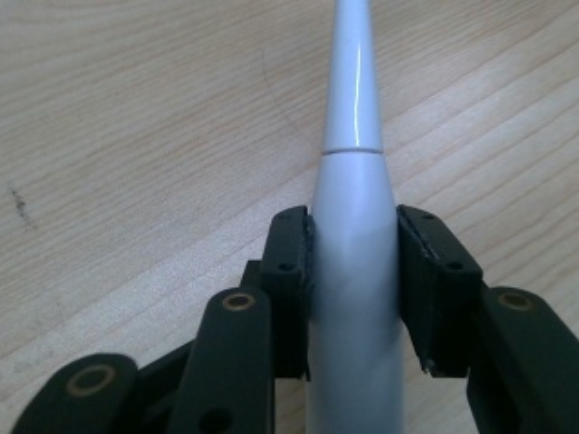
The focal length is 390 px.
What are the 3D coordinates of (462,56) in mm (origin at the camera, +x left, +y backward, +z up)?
(-63, -139, 58)

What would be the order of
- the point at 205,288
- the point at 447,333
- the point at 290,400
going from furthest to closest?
the point at 205,288 > the point at 290,400 > the point at 447,333

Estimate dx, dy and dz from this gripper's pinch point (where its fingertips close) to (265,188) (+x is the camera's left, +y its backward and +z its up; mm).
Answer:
(24, -20, 17)

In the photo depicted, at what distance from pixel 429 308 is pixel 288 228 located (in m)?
0.035

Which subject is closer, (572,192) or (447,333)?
(447,333)

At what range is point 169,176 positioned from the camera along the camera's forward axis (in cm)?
13.5

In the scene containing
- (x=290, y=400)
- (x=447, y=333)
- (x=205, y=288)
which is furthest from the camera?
(x=205, y=288)

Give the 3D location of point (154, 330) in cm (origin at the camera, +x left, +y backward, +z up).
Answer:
(4.2, -12.6, -3.6)

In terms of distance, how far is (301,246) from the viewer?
0.274 ft

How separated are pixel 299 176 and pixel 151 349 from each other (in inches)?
2.88

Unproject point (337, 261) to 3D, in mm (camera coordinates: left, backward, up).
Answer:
(-11, -92, -10)

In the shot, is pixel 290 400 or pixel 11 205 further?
pixel 11 205

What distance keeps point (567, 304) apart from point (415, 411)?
0.200ft

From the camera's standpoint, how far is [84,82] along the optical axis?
0.467 ft

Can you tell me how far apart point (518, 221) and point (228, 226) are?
0.097 m

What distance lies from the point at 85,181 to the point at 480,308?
12.6 cm

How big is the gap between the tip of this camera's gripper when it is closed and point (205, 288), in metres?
0.048

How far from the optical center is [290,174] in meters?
0.134

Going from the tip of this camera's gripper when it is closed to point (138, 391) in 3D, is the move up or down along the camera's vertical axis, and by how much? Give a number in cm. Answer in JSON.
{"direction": "down", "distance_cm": 1.9}

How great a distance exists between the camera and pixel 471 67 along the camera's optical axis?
0.453 ft

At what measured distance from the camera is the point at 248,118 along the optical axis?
0.138 m

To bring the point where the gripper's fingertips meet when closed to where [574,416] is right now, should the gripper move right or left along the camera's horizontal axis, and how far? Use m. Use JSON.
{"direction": "right", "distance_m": 0.018}

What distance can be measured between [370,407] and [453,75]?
114 millimetres

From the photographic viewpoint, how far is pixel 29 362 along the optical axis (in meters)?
0.126

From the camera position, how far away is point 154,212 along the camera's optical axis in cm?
13.3

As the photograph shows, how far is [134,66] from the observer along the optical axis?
14.3cm
